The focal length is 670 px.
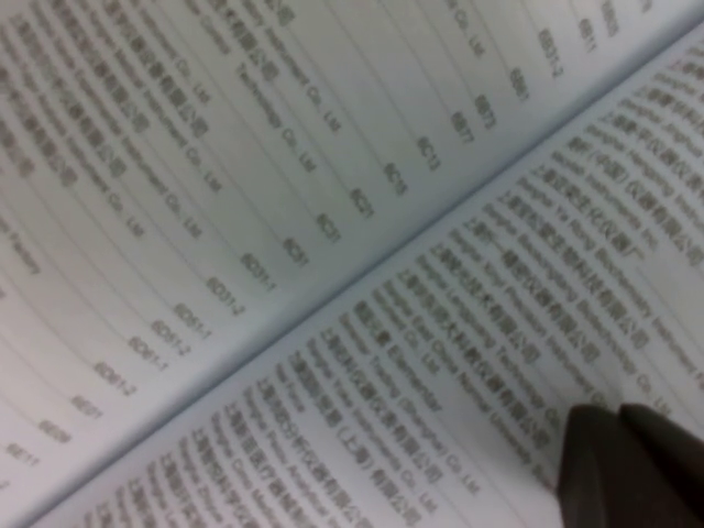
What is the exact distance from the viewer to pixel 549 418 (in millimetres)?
129

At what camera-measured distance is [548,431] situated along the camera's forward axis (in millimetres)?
128

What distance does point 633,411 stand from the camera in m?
0.11

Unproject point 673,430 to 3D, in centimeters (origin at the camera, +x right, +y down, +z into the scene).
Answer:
(5.0, 2.4, 10.5)

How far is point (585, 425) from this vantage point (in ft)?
0.35

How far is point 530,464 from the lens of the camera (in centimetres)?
12.7

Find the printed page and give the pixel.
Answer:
(462, 331)

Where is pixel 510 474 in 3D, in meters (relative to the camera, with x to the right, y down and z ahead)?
(0.030, 0.037, 0.127)

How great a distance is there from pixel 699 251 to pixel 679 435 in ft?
0.14

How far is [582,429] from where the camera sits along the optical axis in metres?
0.11

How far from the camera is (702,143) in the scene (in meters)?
0.14

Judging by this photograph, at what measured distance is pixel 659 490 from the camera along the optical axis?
0.09m
